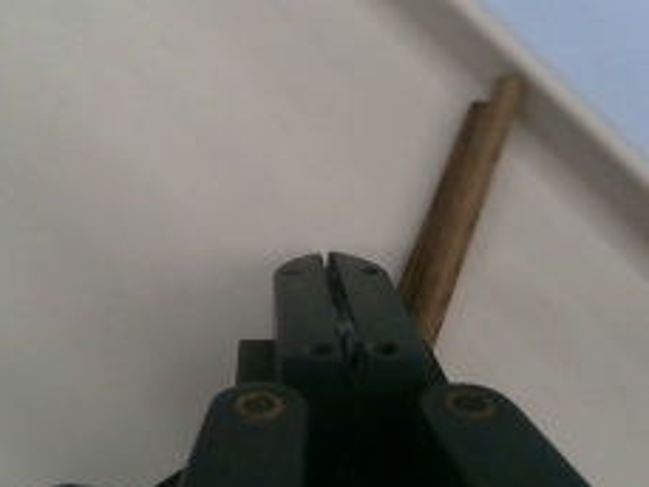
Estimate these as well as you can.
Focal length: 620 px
Camera distance of the spot at (239, 423)? Measure in metres.
about 0.07m
Camera distance of the spot at (429, 397)? Measure in metres.
about 0.07m
Camera distance of the spot at (596, 403)? Measure in metres.
about 0.11m
Camera distance of the spot at (208, 151)? Measure in metres.
about 0.12m
